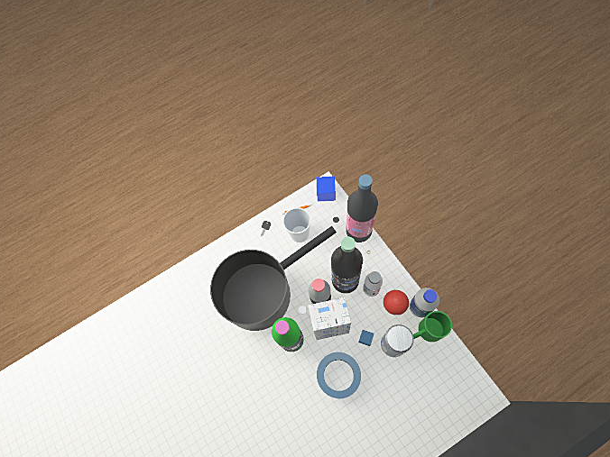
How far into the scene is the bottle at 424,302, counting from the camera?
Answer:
102.1 cm
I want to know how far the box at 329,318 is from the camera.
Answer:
96.8 cm
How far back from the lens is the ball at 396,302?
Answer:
107.0 cm
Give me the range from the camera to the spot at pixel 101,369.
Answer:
112.1 cm
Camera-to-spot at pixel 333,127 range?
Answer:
224.0 cm
